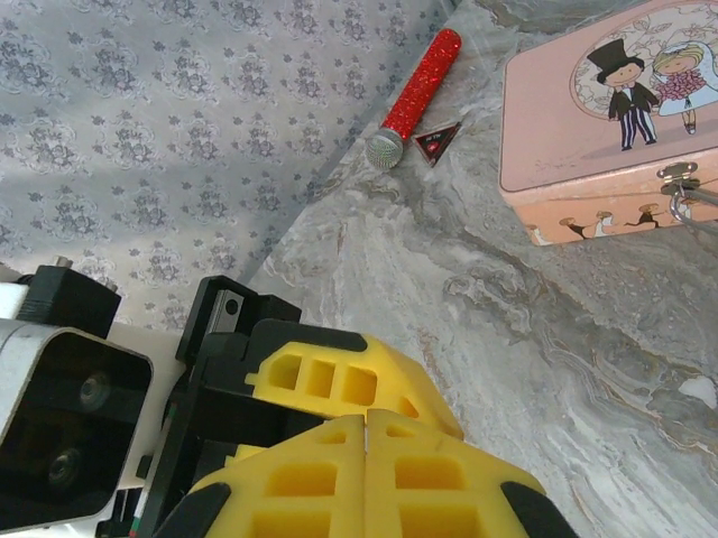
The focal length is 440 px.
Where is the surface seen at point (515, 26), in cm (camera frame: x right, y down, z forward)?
(21.2, -33.3, 59.3)

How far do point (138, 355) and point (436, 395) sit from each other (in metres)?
0.09

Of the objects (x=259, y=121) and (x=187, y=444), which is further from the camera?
(x=259, y=121)

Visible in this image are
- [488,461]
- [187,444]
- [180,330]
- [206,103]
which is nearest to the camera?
[488,461]

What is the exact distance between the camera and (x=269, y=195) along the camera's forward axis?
0.69m

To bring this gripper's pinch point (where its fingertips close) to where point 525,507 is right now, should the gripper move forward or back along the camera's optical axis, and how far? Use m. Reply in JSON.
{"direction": "back", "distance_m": 0.036}

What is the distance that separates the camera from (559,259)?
1.300 feet

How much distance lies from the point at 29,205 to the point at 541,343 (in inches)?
22.71

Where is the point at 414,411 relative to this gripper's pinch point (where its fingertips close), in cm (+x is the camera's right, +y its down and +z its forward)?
(1.4, 0.5, 3.0)

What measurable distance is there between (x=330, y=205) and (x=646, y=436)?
1.526 ft

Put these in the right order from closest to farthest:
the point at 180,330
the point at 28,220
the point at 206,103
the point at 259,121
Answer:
the point at 28,220 < the point at 206,103 < the point at 259,121 < the point at 180,330

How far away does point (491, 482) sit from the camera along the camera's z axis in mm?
63

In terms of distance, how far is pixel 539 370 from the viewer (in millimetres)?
360

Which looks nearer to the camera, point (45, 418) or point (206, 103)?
point (45, 418)

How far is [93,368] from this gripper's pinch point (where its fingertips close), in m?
0.07

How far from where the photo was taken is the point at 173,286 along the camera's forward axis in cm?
65.0

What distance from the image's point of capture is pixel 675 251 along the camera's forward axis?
34.3 centimetres

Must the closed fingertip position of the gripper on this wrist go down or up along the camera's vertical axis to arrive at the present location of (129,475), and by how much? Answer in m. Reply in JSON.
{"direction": "down", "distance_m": 0.032}

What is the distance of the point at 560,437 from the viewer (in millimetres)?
328

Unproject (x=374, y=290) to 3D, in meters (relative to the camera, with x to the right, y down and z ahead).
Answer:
(0.016, 0.025, 0.508)

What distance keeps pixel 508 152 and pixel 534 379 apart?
193 mm

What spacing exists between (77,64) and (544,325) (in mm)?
566

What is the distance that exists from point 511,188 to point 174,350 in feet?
0.96

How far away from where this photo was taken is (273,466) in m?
0.07

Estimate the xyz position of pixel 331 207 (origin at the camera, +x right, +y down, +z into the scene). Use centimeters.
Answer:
(-4.2, -8.9, 63.3)

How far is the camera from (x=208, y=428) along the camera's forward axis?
14.4cm

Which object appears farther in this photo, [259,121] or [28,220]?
[259,121]
